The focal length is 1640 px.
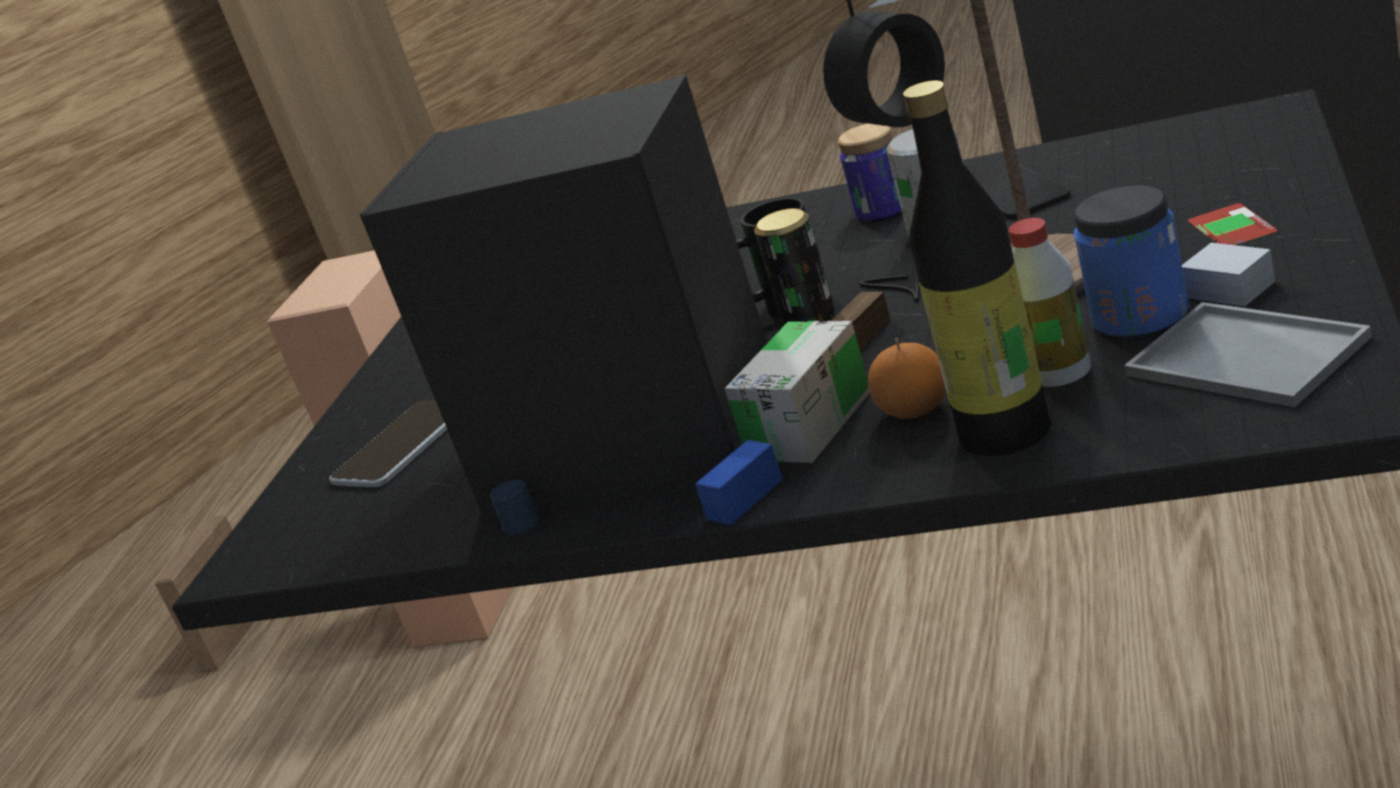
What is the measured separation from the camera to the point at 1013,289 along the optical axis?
4.179 feet

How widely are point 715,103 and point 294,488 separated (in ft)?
12.343

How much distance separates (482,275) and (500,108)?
325.7 cm

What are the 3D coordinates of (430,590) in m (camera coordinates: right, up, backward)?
(-0.236, -0.172, -1.440)

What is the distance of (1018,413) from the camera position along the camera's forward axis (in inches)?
51.44

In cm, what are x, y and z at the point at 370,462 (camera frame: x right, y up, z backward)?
(-33.0, -6.9, -164.3)

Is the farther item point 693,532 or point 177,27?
point 177,27

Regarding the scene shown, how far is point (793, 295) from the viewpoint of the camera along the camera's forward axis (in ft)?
5.110

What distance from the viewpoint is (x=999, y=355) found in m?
1.283

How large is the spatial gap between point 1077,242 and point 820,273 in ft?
0.837

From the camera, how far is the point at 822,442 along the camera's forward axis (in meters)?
1.414

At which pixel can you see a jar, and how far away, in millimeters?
(869, 172), 1807 millimeters

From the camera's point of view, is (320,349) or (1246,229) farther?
(320,349)

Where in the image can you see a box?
(800,389)

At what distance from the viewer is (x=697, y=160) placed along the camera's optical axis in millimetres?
1453

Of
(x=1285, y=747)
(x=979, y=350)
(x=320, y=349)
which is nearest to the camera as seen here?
(x=979, y=350)

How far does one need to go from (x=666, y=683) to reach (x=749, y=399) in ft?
4.225

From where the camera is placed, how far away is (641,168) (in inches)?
51.30

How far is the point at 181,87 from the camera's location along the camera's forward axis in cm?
376.6
